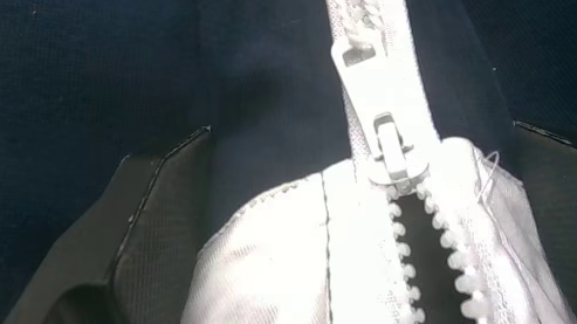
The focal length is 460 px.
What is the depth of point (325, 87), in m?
0.100
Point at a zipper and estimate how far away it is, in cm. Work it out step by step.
Position in the image: (395, 138)
Edges: (347, 118), (425, 97)
Size in pixels = √((425 − 347)² + (118 − 97)²) = 81 px
True size ≈ 1.7 cm
Depth = focal length × true size ÷ size in pixels = 460 × 1.7 ÷ 81 = 9.7 cm
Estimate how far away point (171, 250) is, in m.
0.077
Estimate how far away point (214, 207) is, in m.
0.095
